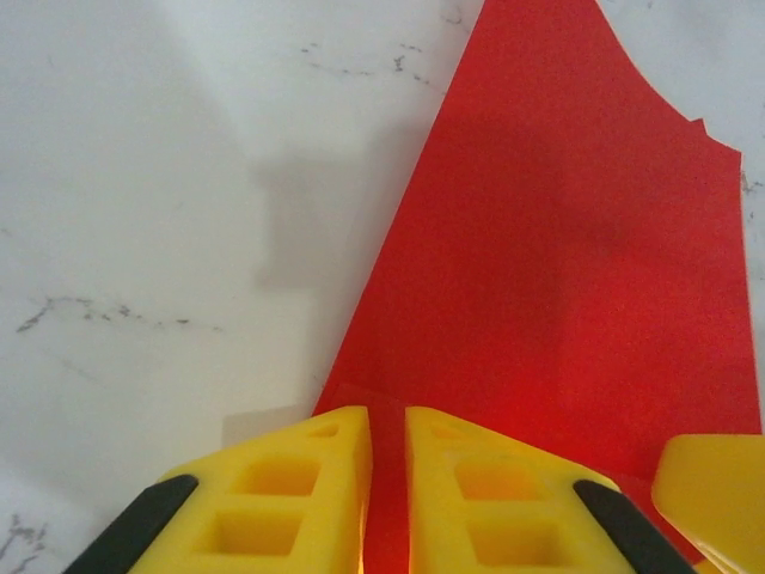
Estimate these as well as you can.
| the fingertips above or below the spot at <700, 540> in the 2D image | above |
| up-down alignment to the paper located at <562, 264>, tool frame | 22 mm up |
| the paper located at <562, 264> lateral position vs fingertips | 41 mm right |
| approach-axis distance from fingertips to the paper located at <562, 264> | 31 mm |
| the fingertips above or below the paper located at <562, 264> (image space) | below |
